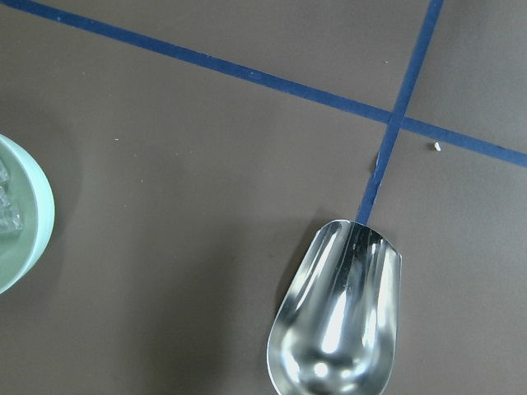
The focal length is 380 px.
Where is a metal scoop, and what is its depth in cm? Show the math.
Position in the image: (332, 341)
Edges: (281, 305), (397, 312)
Apparent size = √((397 - 281)² + (312 - 305)²) = 116 px
True size ≈ 9.3 cm
Depth = focal length · true size / apparent size = 380 · 9.3 / 116 = 30.5 cm
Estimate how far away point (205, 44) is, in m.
0.311
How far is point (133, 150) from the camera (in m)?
0.320
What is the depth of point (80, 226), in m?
0.326
